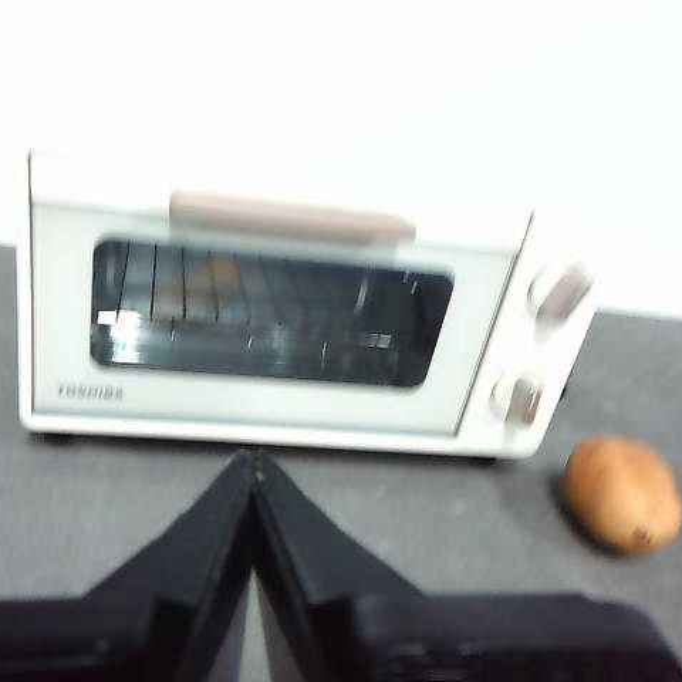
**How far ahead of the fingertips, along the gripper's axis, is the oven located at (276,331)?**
Looks like 11.1 in.

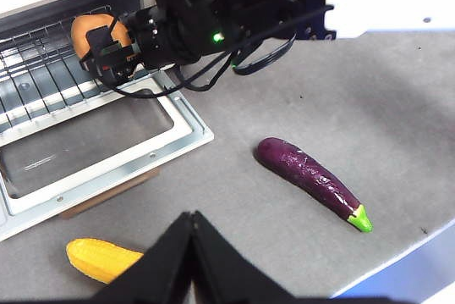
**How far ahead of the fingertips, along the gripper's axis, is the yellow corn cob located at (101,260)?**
Looks like 9.6 in.

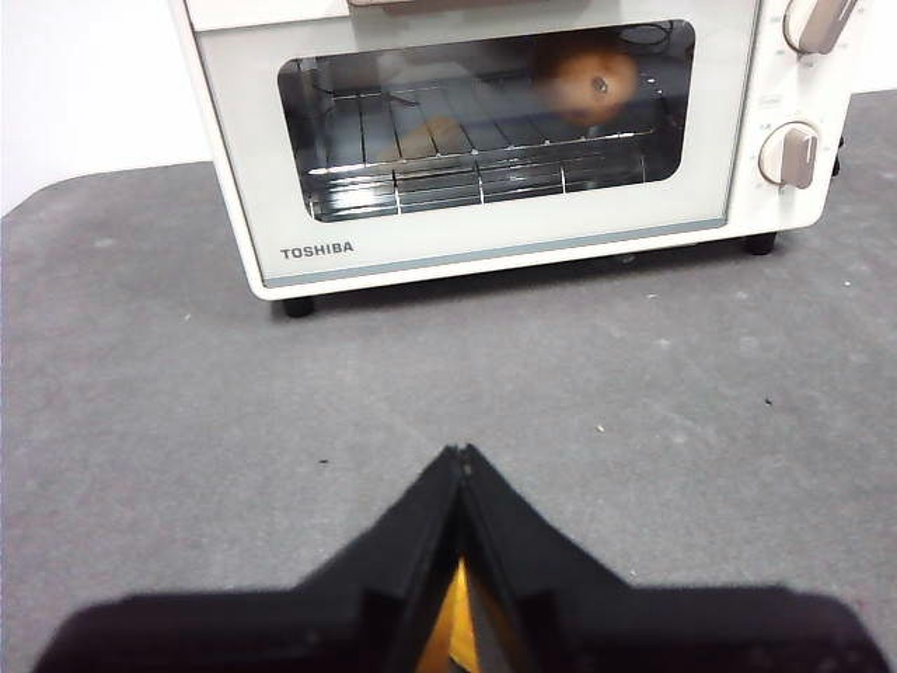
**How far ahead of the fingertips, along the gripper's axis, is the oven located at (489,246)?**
Looks like 11.2 in.

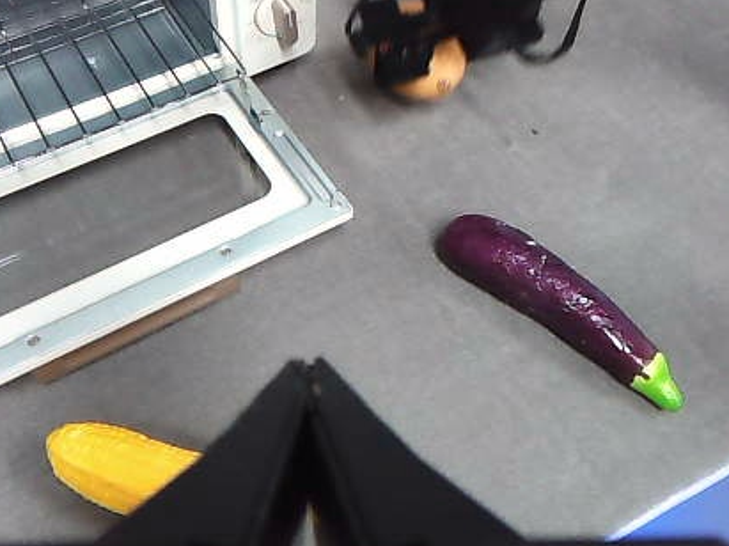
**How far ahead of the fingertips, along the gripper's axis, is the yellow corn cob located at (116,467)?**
Looks like 9.7 in.

